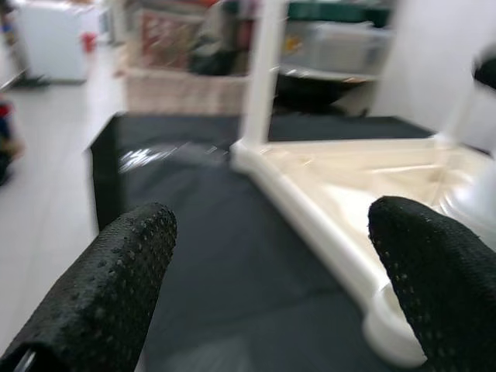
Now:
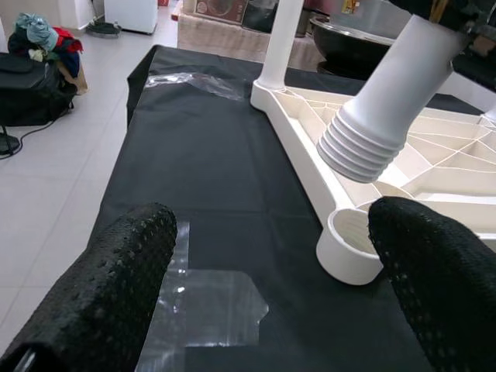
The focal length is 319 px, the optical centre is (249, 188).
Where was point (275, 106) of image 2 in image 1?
[264, 168]
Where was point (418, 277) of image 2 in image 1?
on the gripper
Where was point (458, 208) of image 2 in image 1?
hidden
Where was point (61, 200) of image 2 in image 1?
[17, 285]
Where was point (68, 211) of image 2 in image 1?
[28, 296]
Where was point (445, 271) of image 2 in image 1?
on the gripper
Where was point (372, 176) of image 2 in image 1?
hidden
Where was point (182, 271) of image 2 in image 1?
out of view
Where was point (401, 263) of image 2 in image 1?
on the gripper
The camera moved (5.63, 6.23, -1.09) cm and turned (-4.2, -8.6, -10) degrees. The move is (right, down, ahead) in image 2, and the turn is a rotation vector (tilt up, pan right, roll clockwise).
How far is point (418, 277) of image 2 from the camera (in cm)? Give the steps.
Same point in image 1: it moves with the camera, so can't triangulate
Estimated depth ≈ 7.7 cm
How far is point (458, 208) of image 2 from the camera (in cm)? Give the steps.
Same point in image 1: hidden, so can't triangulate
Estimated depth ≈ 28.2 cm
